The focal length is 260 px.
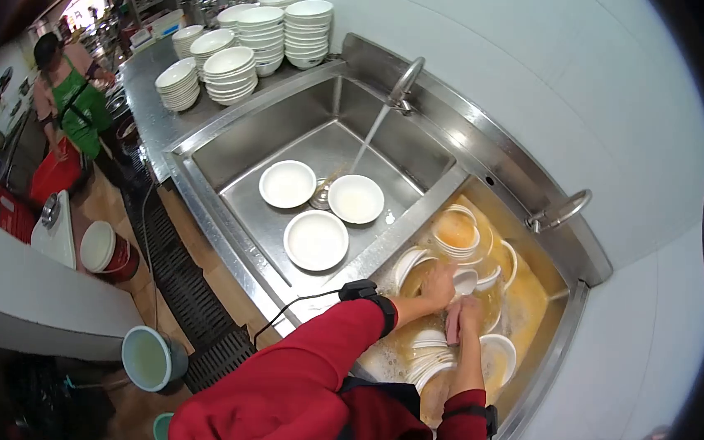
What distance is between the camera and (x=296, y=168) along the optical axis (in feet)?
2.570

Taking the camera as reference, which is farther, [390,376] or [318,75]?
[318,75]

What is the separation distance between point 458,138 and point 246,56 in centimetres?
73.4

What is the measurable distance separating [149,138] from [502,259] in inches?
50.63

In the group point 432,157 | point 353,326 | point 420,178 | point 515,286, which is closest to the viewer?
point 353,326

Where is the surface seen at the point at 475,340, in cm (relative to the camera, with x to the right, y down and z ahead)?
(26.4, 24.7, 44.7)

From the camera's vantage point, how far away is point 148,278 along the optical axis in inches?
46.03

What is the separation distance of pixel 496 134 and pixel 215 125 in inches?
31.53

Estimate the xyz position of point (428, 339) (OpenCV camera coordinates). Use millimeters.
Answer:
(189, 285, 550)

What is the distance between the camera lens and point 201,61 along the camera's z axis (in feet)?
2.220

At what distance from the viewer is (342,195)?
2.540ft

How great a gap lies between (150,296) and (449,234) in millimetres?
1612

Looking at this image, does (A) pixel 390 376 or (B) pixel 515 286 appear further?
(B) pixel 515 286

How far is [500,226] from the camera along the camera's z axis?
2.379 feet

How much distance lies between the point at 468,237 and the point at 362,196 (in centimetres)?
34.2

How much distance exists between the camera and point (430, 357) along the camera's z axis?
0.521 metres

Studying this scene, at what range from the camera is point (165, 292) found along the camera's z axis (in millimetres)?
1168

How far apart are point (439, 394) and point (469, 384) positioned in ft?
0.584

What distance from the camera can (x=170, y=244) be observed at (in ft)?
4.245

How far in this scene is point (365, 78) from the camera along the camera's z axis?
2.854 feet

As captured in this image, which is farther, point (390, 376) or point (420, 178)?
point (420, 178)

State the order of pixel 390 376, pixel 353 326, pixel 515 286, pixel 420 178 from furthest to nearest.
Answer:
pixel 420 178, pixel 515 286, pixel 390 376, pixel 353 326

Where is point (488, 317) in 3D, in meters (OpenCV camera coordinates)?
(0.389, 0.267, 0.602)
